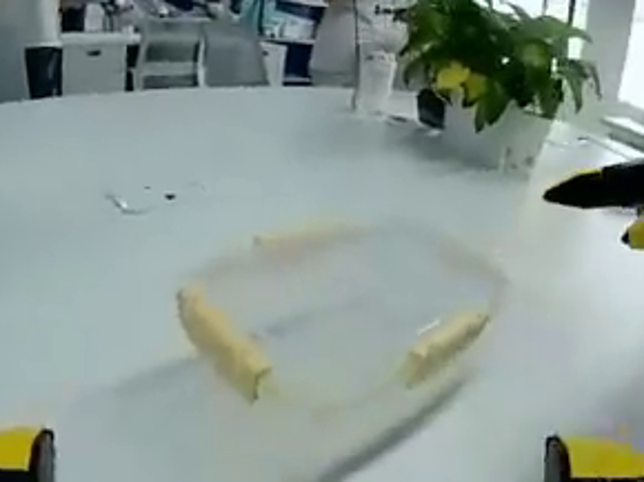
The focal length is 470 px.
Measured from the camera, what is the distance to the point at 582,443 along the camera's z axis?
3.50 inches

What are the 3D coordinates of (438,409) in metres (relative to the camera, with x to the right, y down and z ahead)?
(0.069, 0.100, 0.261)

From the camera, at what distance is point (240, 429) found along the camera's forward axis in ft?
0.75

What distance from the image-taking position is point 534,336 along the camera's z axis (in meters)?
0.34

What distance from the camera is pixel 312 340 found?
30.4 cm

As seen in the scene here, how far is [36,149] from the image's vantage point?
21.82 inches

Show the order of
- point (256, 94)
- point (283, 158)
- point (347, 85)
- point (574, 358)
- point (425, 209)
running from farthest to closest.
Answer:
point (347, 85) > point (256, 94) > point (283, 158) > point (425, 209) > point (574, 358)

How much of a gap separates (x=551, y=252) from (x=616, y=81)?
17.788ft

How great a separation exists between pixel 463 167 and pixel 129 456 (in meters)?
0.69

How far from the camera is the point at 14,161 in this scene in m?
0.51

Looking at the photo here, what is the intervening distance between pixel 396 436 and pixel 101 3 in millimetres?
5483

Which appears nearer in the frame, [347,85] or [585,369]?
[585,369]

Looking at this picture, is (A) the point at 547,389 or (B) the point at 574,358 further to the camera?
(B) the point at 574,358

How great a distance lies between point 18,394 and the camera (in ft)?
0.69

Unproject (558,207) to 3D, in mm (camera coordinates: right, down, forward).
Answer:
(361, -47, 653)

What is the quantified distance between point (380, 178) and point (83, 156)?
1.309ft

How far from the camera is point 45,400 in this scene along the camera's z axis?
21.2 cm

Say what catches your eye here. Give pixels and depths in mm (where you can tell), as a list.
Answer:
- potted plant (500,67): 702 mm
- clear plastic container (345,305)
